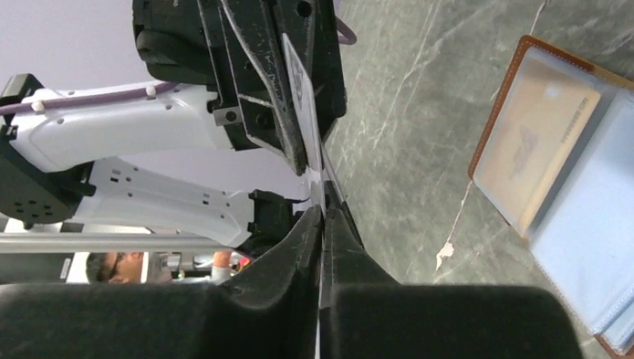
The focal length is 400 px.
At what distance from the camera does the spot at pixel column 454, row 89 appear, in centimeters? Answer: 31.8 cm
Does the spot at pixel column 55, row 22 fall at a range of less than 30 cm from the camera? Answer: No
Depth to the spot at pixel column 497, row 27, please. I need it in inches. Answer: 10.5 in
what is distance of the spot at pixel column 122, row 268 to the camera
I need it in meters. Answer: 1.026 m
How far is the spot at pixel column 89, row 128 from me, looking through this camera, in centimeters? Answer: 34.6 cm
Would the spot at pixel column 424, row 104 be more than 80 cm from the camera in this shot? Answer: No
